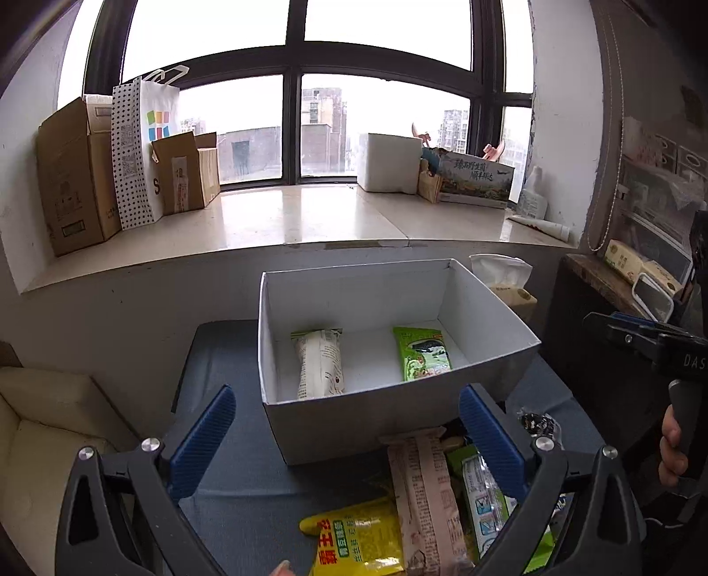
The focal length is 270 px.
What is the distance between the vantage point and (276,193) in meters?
0.719

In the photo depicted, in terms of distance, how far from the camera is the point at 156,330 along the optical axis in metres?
0.419

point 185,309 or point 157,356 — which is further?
point 157,356

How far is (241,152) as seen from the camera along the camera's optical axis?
30.16 inches

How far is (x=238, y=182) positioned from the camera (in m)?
0.815

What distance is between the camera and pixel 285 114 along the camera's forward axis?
2.307ft

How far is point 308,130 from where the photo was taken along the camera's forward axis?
774 millimetres

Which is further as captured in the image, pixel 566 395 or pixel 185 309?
pixel 185 309

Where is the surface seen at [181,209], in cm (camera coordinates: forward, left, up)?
(58.8, 44.7, 25.9)

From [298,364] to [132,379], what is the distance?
1.481 feet

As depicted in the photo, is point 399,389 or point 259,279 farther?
point 259,279

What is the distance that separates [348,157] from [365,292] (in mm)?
693

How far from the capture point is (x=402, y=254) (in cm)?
45.2

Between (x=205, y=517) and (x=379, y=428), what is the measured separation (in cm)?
20.5

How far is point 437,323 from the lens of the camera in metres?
0.456

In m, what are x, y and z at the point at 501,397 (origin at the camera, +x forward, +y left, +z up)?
(0.288, -0.189, -0.112)

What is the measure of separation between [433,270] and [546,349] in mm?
707
